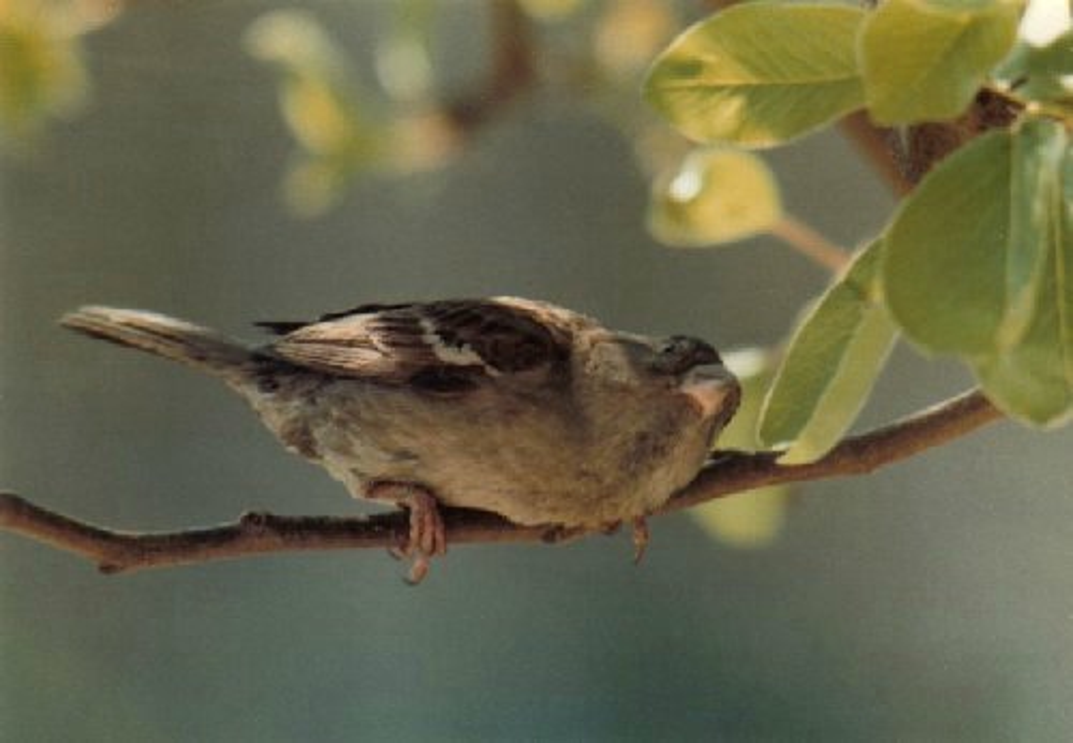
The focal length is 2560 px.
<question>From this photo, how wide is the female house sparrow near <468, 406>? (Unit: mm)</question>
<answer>Somewhere near 61 mm.</answer>
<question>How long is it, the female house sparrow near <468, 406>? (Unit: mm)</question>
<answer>Around 145 mm long.</answer>
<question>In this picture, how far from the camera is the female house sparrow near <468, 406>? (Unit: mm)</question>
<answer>562 mm.</answer>
